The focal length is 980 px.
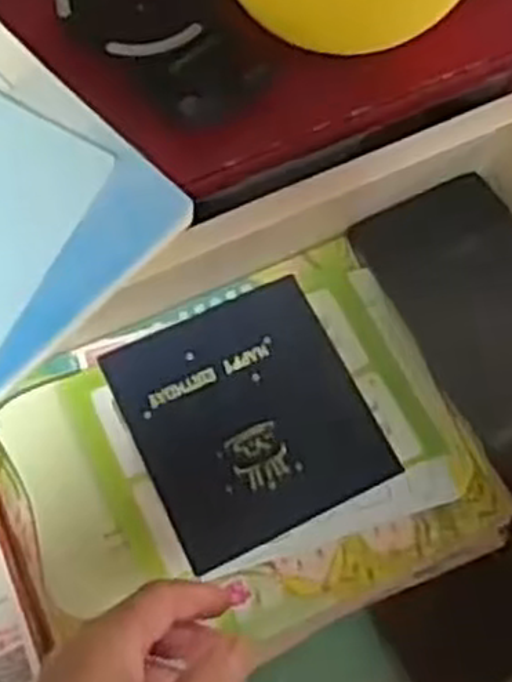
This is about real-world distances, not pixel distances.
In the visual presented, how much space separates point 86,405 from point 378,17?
305 millimetres

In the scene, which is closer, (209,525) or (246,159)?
(246,159)

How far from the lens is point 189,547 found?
629mm

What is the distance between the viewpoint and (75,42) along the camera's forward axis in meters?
0.533

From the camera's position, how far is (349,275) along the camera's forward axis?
70.0cm

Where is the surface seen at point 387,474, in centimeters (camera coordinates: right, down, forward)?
(8.2, 8.2, 66.1)

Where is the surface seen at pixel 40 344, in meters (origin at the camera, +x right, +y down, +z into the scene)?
(-0.111, 0.001, 0.507)

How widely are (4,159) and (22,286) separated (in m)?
0.073

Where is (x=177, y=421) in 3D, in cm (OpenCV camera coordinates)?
(-5.2, 5.0, 65.2)

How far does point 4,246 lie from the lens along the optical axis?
50.5cm

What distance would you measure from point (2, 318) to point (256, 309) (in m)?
0.223

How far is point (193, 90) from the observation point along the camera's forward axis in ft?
1.757

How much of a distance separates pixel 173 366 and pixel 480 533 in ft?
0.714

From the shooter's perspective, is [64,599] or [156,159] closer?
[156,159]

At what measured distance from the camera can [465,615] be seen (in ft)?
2.586

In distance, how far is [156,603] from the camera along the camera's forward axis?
0.410 meters

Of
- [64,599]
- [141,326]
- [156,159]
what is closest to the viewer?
[156,159]

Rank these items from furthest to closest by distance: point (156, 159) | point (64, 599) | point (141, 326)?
point (141, 326) > point (64, 599) > point (156, 159)

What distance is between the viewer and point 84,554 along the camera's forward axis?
2.027 ft

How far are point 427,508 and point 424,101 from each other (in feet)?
0.840

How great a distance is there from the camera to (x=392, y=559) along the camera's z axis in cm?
64.5

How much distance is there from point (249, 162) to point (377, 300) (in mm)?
191

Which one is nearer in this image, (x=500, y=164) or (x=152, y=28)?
(x=152, y=28)
